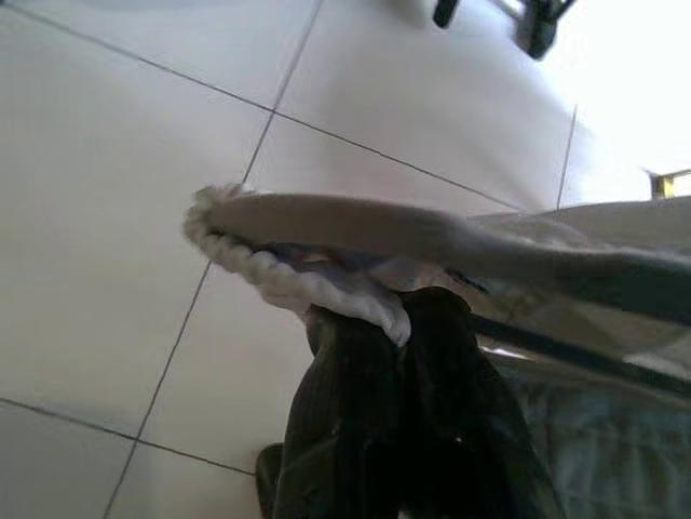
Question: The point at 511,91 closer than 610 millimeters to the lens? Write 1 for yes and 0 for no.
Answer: 0

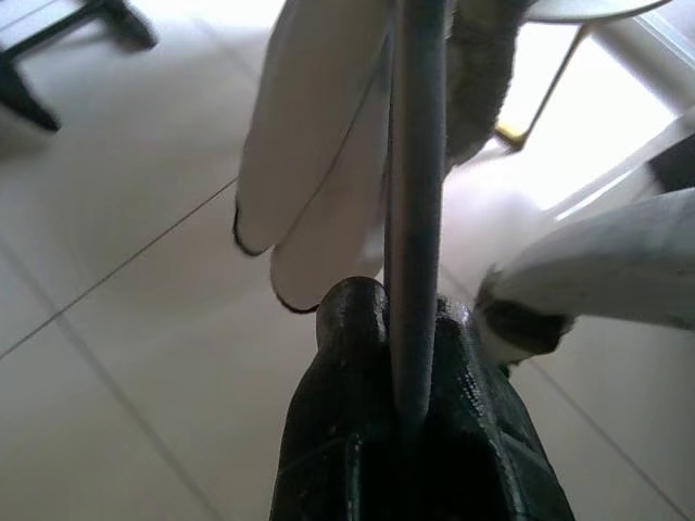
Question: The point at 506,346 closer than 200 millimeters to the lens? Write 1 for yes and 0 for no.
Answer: 0

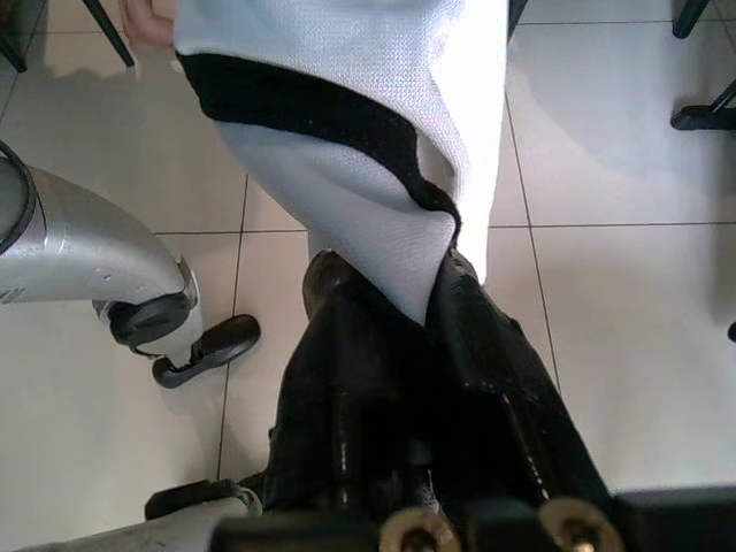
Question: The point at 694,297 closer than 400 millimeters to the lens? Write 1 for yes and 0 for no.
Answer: 0

